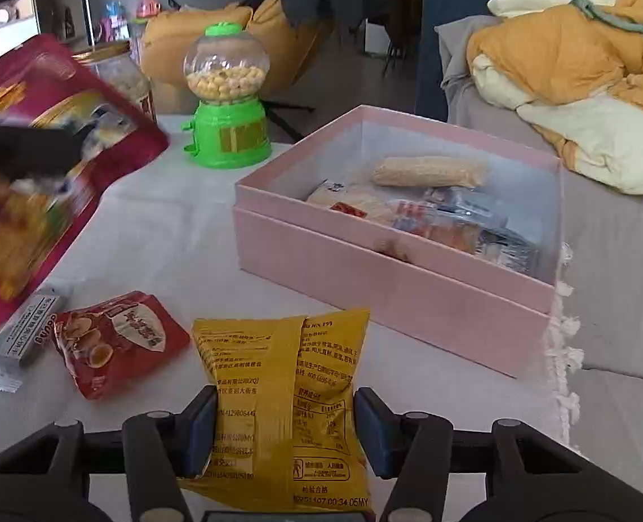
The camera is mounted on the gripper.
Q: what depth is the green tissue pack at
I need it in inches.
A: not in frame
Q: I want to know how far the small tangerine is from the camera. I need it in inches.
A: not visible
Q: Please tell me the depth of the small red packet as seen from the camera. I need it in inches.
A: 8.4 in
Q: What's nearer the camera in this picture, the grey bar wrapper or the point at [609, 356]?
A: the grey bar wrapper
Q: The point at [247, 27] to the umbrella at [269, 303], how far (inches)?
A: not in view
